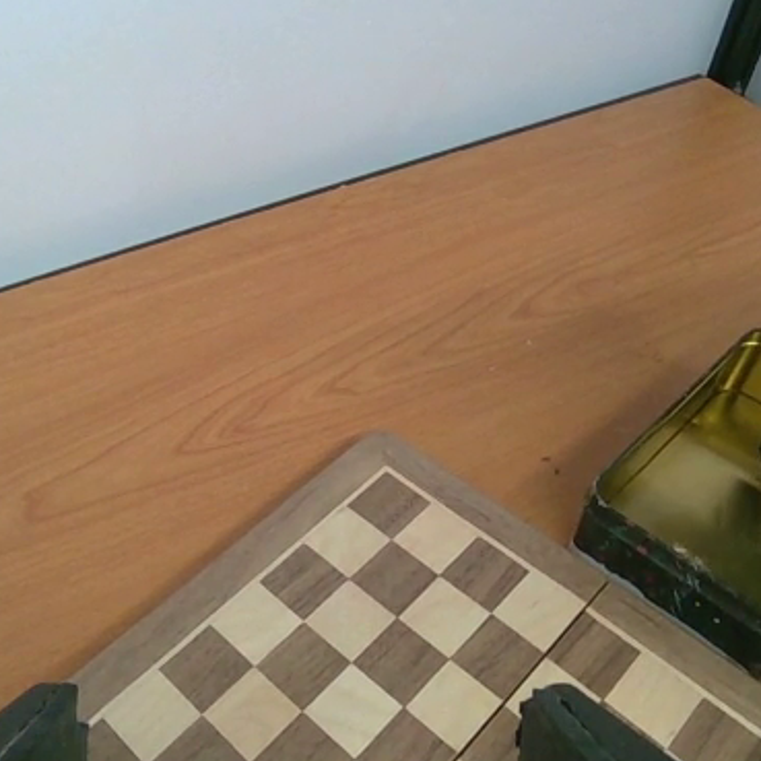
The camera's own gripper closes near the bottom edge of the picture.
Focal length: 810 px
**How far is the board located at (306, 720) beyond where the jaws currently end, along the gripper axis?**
18.6 centimeters

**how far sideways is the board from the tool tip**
0.2 centimeters to the right

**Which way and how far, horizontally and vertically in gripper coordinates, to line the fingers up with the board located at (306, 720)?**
0.2 centimeters to the right, 17.4 centimeters down

